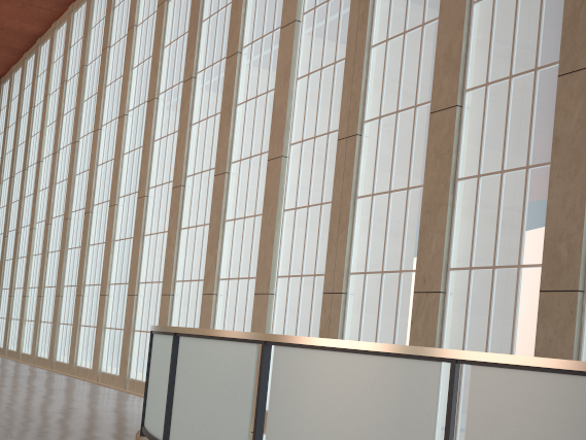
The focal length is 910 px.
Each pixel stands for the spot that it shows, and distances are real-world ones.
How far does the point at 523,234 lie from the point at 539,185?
0.83m

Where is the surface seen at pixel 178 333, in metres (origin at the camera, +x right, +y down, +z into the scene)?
(-1.51, 1.49, 11.89)

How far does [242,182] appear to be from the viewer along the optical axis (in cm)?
2550

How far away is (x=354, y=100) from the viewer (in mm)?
20760

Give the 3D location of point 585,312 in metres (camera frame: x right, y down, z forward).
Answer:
(4.44, 1.43, 14.25)

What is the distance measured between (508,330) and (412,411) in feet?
24.8

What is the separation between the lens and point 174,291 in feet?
93.9

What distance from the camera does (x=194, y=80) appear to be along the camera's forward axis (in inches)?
1163

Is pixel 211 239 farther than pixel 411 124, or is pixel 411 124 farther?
pixel 211 239

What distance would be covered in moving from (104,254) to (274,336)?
86.2 feet

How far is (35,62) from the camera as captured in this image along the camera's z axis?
166 feet

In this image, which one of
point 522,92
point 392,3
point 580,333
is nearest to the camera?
point 580,333

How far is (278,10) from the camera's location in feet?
82.5

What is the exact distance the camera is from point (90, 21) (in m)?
41.7

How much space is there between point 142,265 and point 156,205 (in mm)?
2173

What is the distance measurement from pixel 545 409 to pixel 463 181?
9715 millimetres

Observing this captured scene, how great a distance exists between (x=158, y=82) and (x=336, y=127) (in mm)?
12643

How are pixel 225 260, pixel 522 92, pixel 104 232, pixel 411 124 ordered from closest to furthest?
1. pixel 522 92
2. pixel 411 124
3. pixel 225 260
4. pixel 104 232

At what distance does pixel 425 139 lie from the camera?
1850 cm

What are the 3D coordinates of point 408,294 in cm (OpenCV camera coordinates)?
(226, 147, 1816)

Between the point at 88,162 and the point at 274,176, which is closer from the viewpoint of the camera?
the point at 274,176

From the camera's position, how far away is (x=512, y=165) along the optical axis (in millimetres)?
16234

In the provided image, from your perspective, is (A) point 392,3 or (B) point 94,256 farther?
(B) point 94,256
